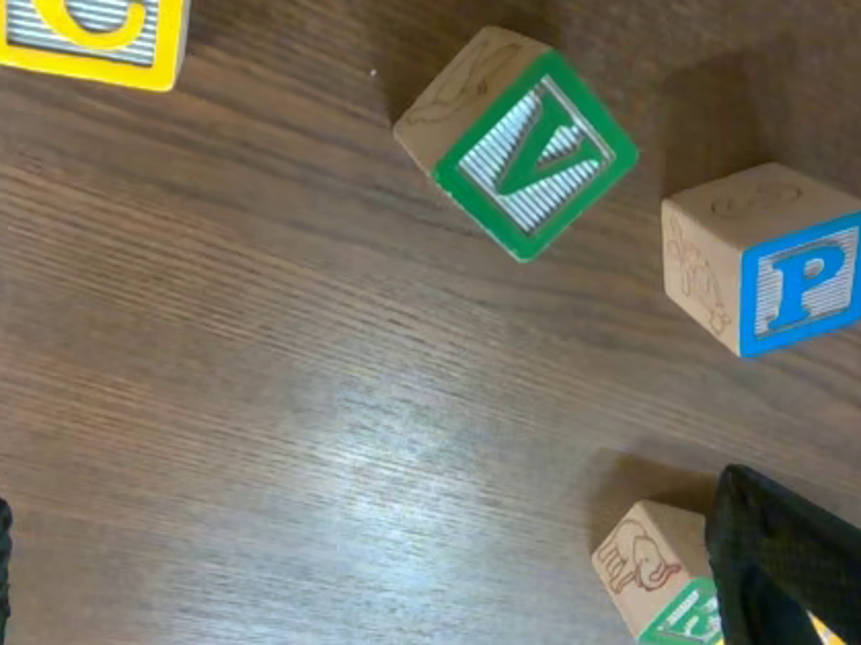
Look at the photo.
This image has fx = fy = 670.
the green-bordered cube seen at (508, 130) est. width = 4.0 cm
